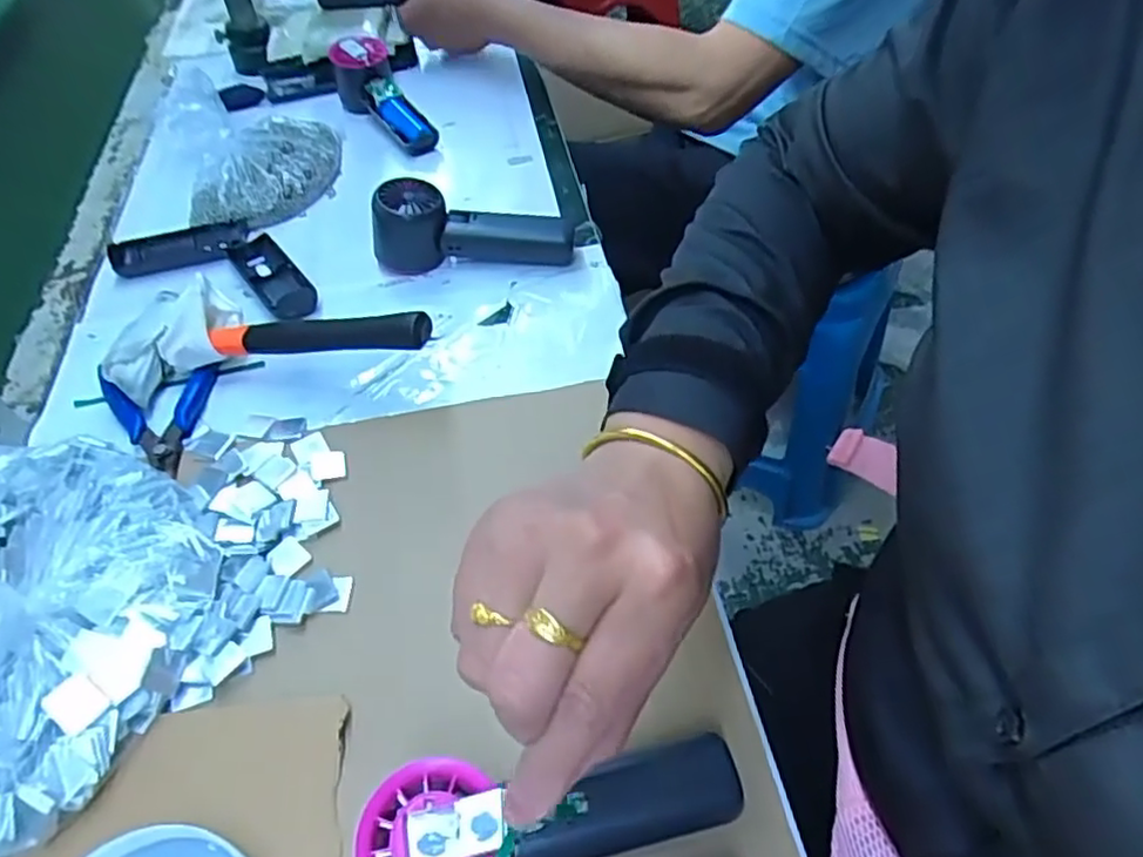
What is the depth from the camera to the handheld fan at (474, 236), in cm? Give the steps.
Edges: (372, 227), (573, 227)
Real span across the line of sight ≈ 15.8 cm
Span in pixels = 573 − 372 = 201 px
Focal length ≈ 740 px
Depth = focal length × real span / span in pixels = 740 × 15.8 / 201 = 58.2 cm
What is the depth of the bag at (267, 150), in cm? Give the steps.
Edges: (172, 135), (338, 135)
Real span across the line of sight ≈ 15.1 cm
Span in pixels = 338 − 172 = 166 px
Depth = focal length × real span / span in pixels = 740 × 15.1 / 166 = 67.3 cm
